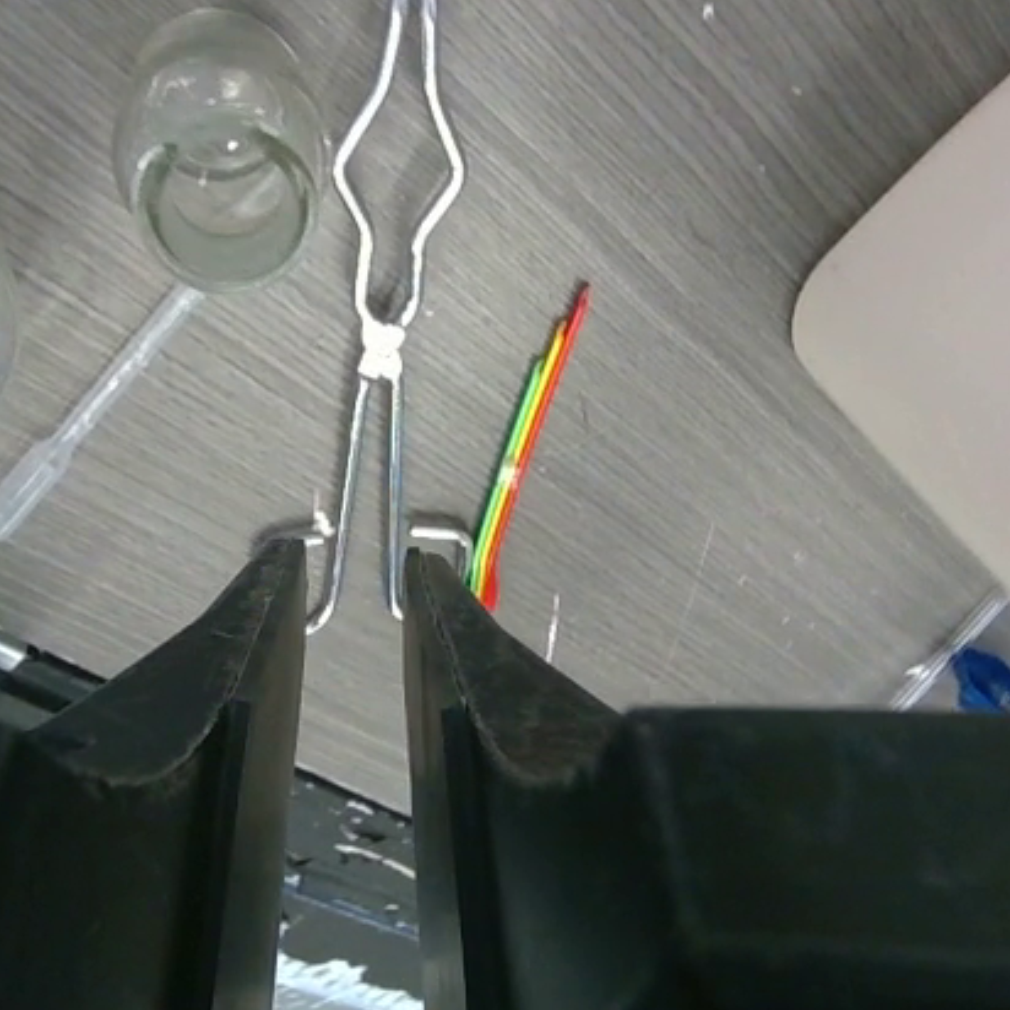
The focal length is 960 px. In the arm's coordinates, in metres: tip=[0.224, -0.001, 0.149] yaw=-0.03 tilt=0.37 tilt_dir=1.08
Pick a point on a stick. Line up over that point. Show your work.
Stick: at (530, 437)
Going straight down, the gripper lands at: (269, 250)
Error right in the picture ≈ 0.080 m
Error up in the picture ≈ -0.064 m
Picture right, in the arm's axes = (cos(yaw), sin(yaw)) = (cos(-0.03), sin(-0.03)) = (1.000, -0.030)
Picture up, in the arm's axes = (-sin(yaw), cos(yaw)) = (0.030, 1.000)
Move = error right × picture right + error up × picture up = 0.080 × (1.000, -0.030) + (-0.064) × (0.030, 1.000) = (0.078, -0.066) m
Target = tip + move = (0.224, -0.001) + (0.078, -0.066) = (0.302, -0.067) m
Length of the move = √(0.078² + (-0.066)²) = 0.102 m
Already lined up (within 0.02 m)? 0.102 ≥ 0.02, so no
